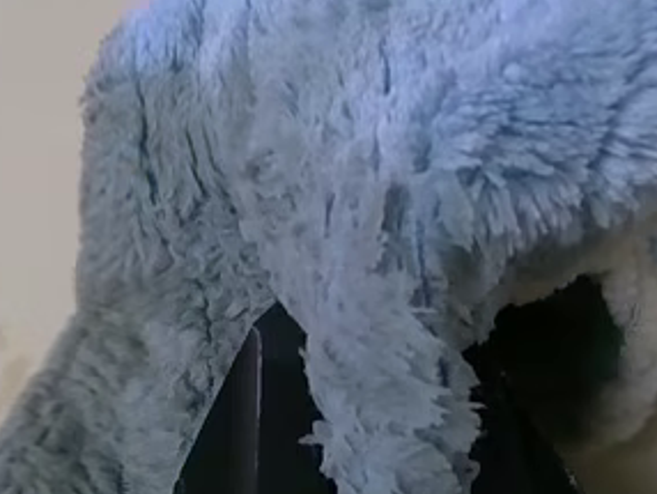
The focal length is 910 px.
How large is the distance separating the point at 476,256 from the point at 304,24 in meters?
0.04

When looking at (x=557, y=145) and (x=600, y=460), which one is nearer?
(x=557, y=145)

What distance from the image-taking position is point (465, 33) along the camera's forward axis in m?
0.10

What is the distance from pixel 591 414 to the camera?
0.13m

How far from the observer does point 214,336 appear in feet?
0.40

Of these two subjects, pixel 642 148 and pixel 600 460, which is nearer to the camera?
pixel 642 148

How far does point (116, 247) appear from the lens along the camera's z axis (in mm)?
127

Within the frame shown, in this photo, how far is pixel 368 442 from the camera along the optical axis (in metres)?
0.09

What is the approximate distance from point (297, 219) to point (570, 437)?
0.185ft

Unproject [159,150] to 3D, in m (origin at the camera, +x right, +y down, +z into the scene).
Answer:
(-0.024, -0.014, 0.126)

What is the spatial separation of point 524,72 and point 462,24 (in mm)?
11

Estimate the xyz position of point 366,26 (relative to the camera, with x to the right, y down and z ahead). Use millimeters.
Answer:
(4, -26, 109)

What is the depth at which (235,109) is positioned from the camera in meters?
0.12

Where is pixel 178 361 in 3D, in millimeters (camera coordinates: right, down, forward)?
(-20, 16, 122)

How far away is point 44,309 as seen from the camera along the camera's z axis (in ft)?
0.64

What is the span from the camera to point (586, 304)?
0.12 meters

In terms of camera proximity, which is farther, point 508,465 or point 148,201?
point 148,201

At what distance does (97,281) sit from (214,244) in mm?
19

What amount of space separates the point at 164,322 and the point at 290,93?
3.8 centimetres

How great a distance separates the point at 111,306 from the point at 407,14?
57 millimetres

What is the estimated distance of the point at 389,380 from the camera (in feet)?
0.29
